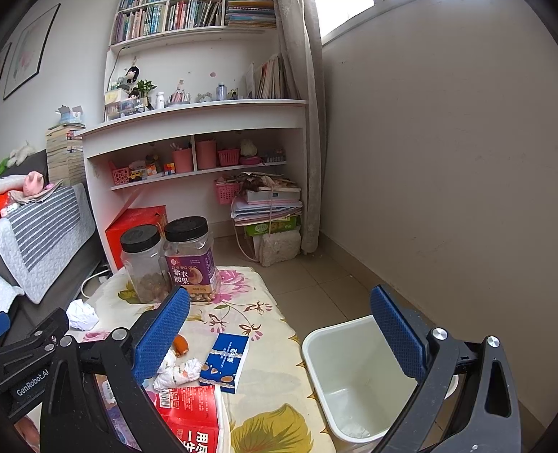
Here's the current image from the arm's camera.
Which sits further from the lens, the wall at (443, 170) or the spot at (326, 372)?
=> wall at (443, 170)
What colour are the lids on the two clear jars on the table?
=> The lids on both jars are black.
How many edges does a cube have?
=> Twelve edges
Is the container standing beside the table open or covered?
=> It is open at the top, with no lid on it.
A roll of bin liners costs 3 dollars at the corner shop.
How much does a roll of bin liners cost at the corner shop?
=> 3 dollars
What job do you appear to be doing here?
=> I seem to be clearing items and rubbish off the table, probably into the bin beside it.
